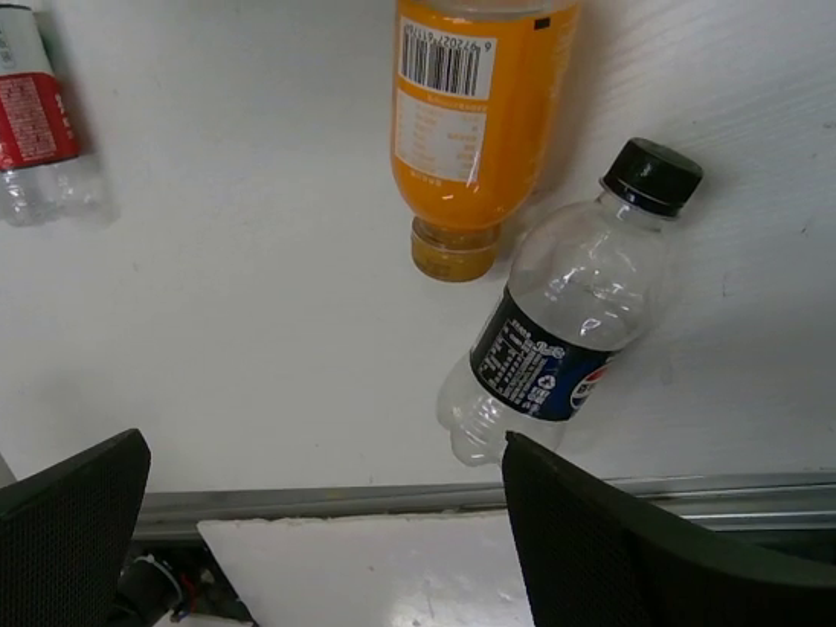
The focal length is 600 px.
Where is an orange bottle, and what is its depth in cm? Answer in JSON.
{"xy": [481, 115], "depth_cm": 20.5}
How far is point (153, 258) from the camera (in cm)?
43.2
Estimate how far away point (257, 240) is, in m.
0.372
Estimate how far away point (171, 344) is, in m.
0.468
